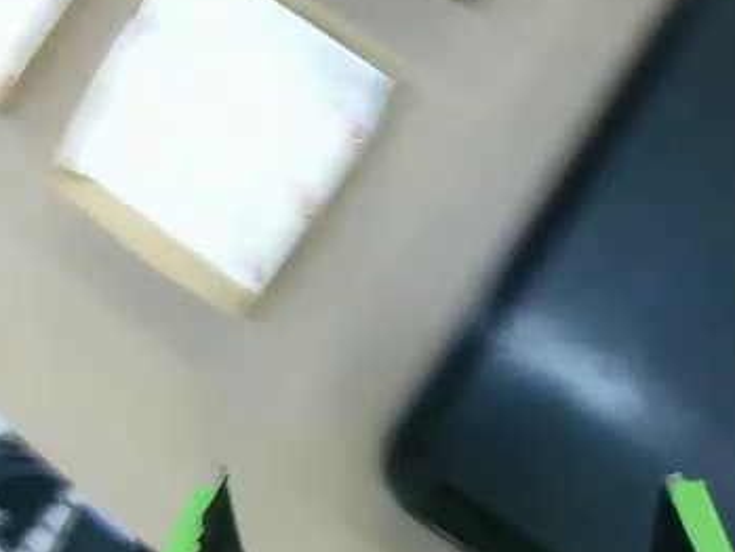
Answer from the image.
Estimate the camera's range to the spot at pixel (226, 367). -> The spot at pixel (226, 367) sits about 386 millimetres away.
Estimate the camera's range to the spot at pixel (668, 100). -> The spot at pixel (668, 100) sits about 359 millimetres away.
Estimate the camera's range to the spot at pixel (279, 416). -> The spot at pixel (279, 416) sits about 381 millimetres away.
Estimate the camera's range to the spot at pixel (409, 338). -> The spot at pixel (409, 338) sits about 374 millimetres away.
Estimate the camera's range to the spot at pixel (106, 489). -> The spot at pixel (106, 489) sits about 393 millimetres away.
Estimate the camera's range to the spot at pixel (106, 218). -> The spot at pixel (106, 218) sits about 378 millimetres away.
